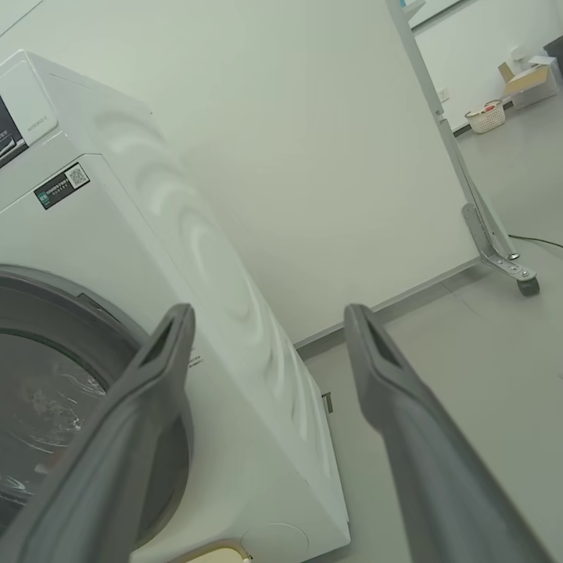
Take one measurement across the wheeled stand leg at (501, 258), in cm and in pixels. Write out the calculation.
Physical size ≈ 26.1 cm
Edges: (463, 208), (530, 295)
Apparent size = √((530 − 463)² + (295 − 208)²) = 110 px
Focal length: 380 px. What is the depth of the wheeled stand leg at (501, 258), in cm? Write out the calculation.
Distance from the camera = focal length × physical size / apparent size = 380 × 26.1 / 110 = 90.2 cm
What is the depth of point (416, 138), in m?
0.89
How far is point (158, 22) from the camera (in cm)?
82.5
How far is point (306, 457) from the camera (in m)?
0.58
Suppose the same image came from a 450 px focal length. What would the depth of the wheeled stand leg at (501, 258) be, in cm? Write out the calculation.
Distance from the camera = focal length × physical size / apparent size = 450 × 26.1 / 110 = 106.8 cm
